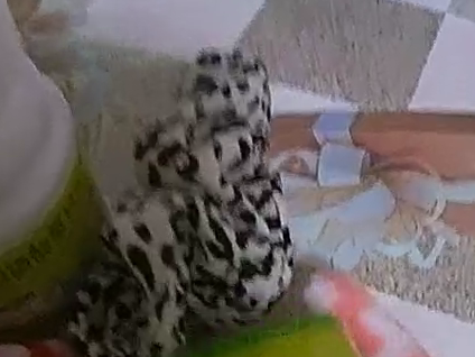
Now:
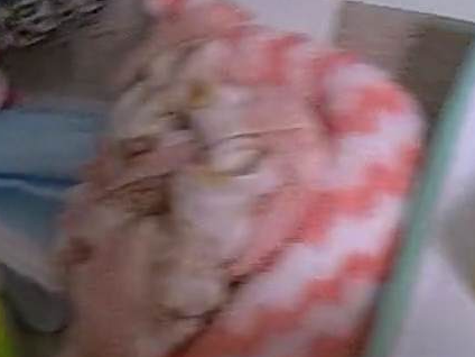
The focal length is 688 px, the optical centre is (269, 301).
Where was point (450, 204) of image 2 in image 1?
out of view
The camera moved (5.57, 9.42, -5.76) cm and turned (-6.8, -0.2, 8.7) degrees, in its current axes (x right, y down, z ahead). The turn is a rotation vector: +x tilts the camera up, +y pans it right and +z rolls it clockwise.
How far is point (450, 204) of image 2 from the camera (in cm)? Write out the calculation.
Same point in image 1: out of view, so can't triangulate
Estimated depth ≈ 20.3 cm
